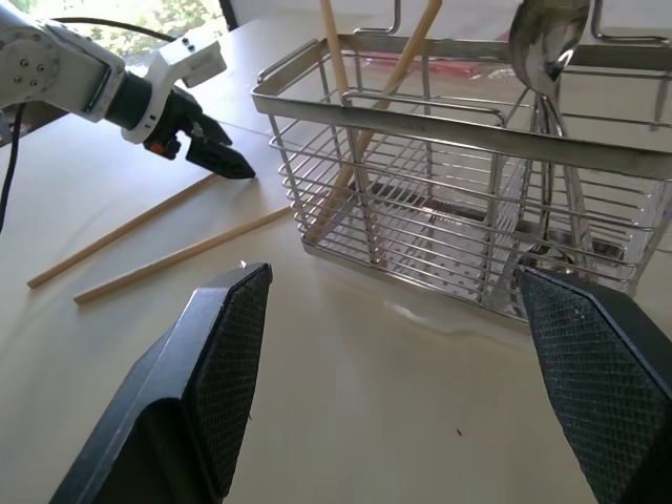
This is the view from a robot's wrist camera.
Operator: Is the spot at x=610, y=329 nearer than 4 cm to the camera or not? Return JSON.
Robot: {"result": false}
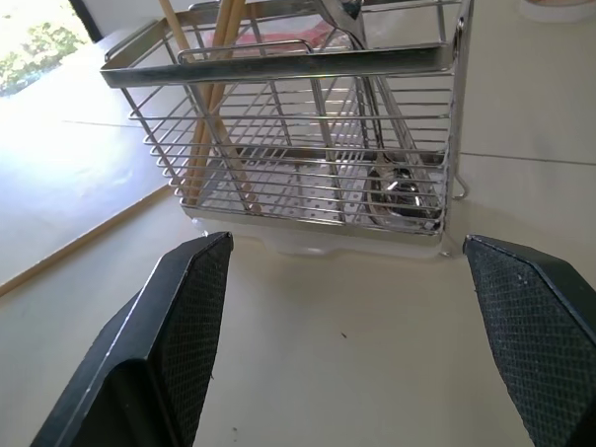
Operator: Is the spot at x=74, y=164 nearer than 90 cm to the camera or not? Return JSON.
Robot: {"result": true}
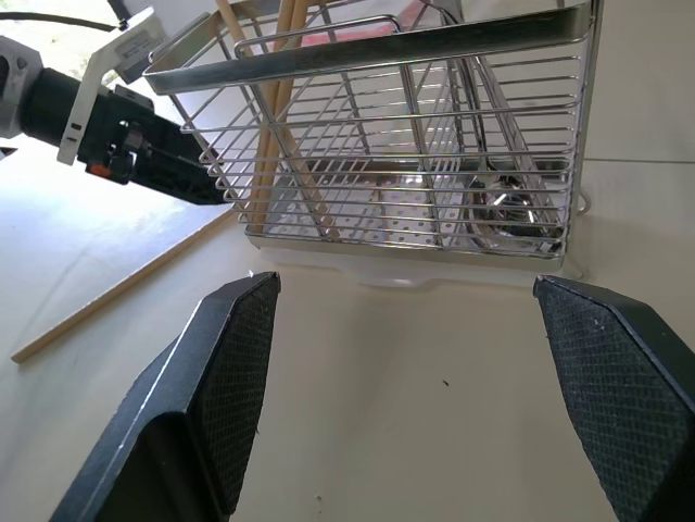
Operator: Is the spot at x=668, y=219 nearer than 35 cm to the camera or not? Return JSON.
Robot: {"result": true}
